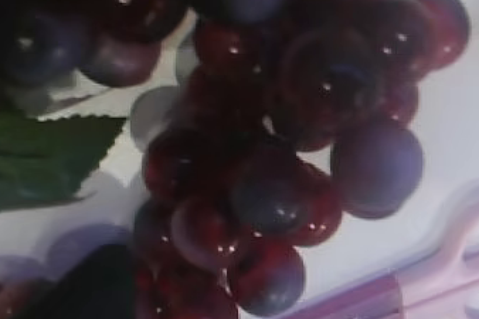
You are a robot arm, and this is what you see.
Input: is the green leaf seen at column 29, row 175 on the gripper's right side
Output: No.
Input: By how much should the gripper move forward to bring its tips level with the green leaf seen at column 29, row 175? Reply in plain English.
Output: The fingertips would come level with the green leaf seen at column 29, row 175 after a forward move of 2.2 centimeters.
